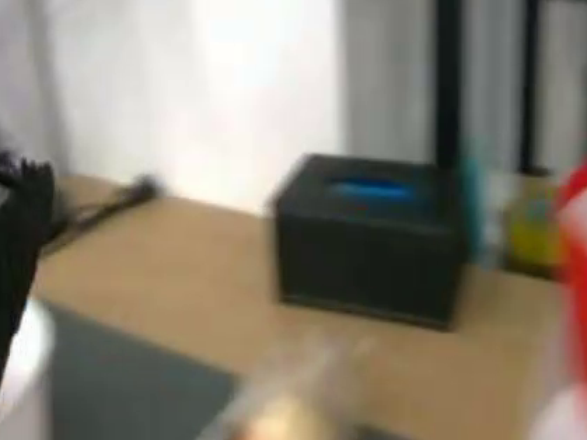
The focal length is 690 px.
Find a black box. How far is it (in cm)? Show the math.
Location: (370, 231)
Edge pixels: (273, 219), (467, 252)
Size in pixels = sqrt((467 - 273)**2 + (252 - 219)**2) = 197 px
Physical size ~ 20.4 cm
Distance = focal length * physical size / size in pixels = 690 * 20.4 / 197 = 71.5 cm
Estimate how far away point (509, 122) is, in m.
1.453
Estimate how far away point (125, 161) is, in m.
1.113
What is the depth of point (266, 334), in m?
0.751
